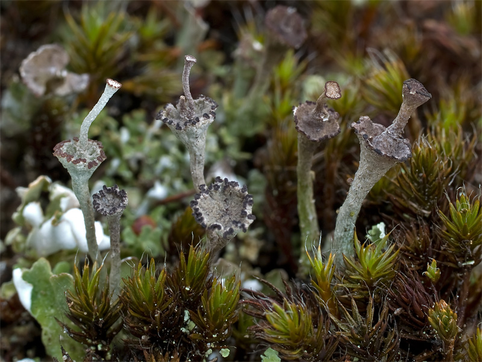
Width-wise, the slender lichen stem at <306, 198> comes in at 2 mm.
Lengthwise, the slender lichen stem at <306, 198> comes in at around 19 mm.
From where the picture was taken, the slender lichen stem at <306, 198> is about 98 mm away.
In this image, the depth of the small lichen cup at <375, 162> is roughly 83 mm.
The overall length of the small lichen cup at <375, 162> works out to 23 mm.
